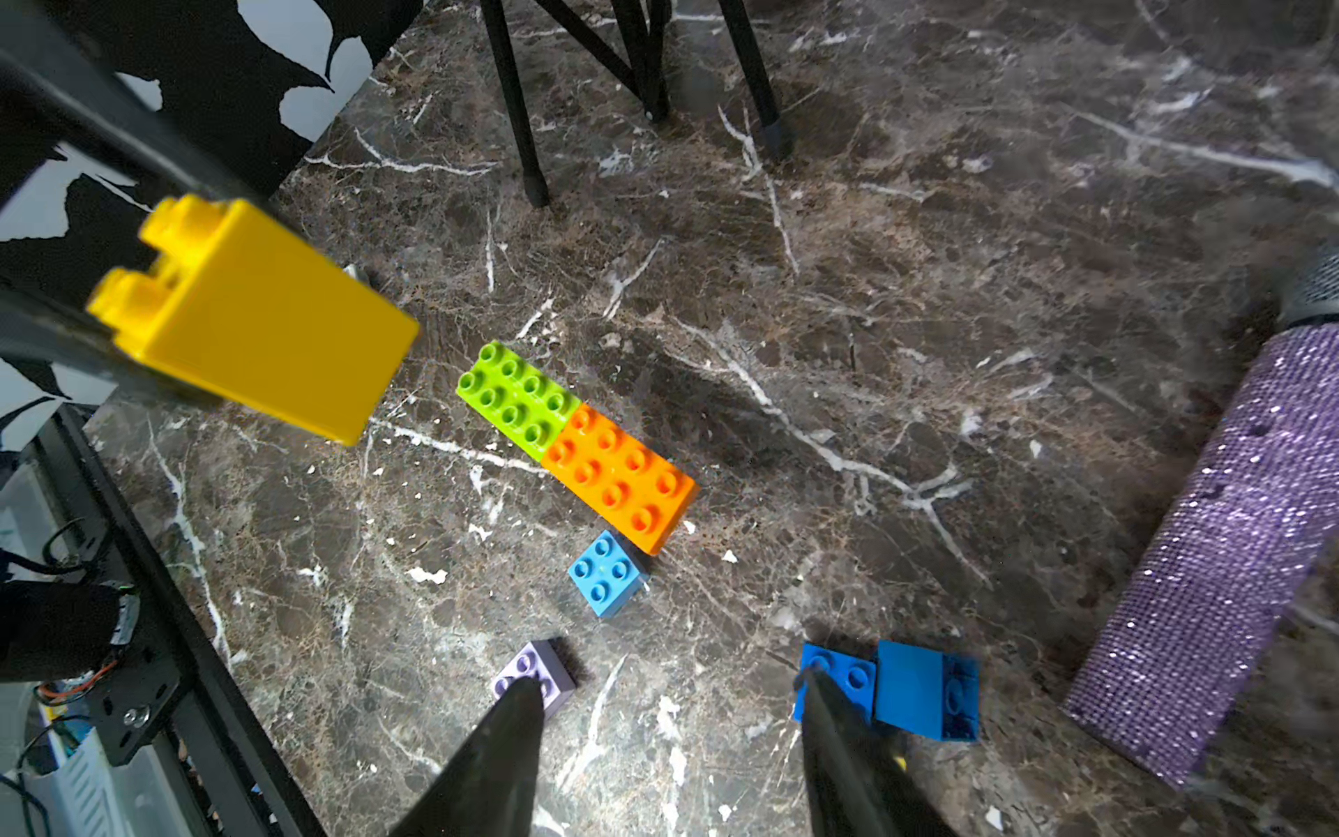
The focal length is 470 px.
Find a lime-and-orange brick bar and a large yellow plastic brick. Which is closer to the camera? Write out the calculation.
Lime-and-orange brick bar: pixel (580, 443), depth ~ 20.0 cm
Large yellow plastic brick: pixel (253, 319), depth ~ 9.1 cm
Depths: 9.1 < 20.0
Answer: large yellow plastic brick
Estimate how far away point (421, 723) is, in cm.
28.4
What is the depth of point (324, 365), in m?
0.102
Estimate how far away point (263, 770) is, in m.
0.304
